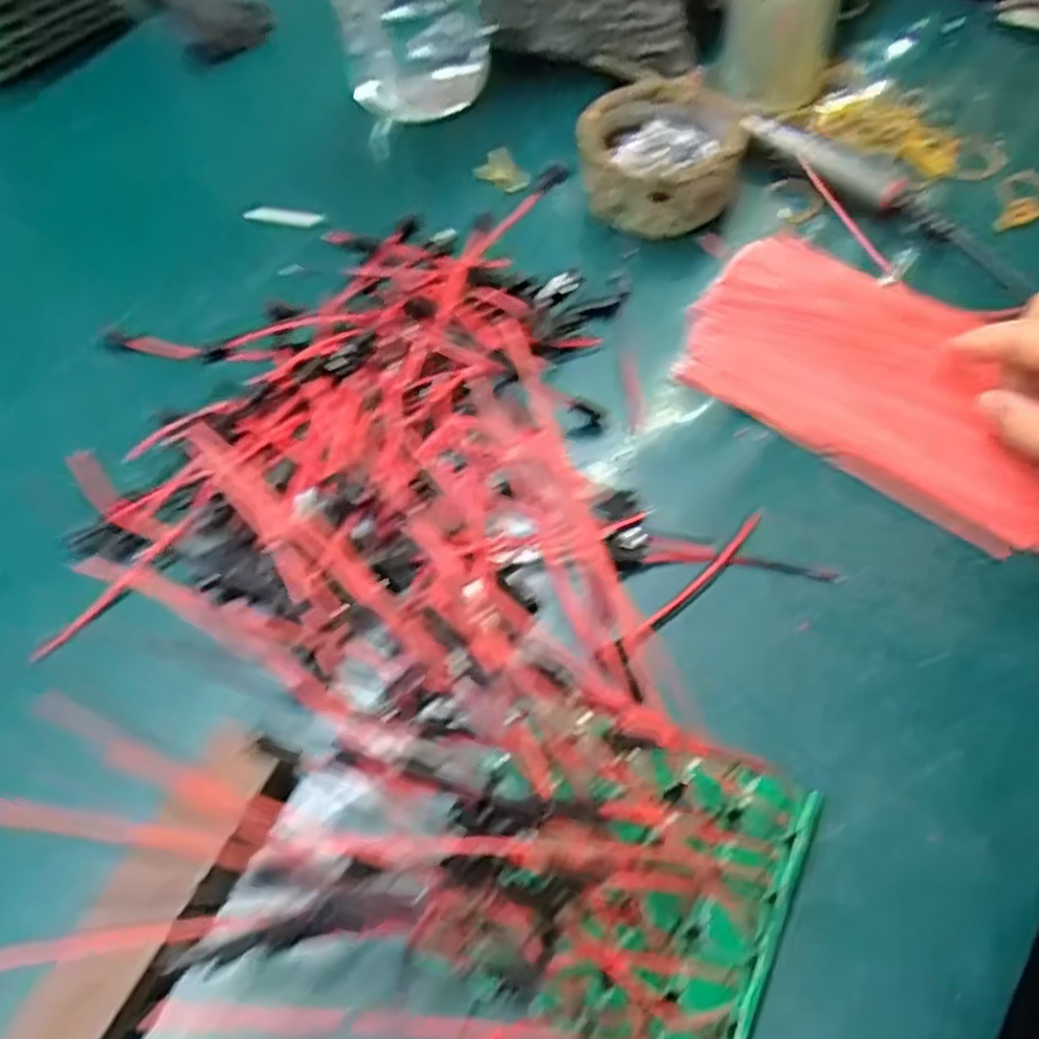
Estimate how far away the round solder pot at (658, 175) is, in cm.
46.0
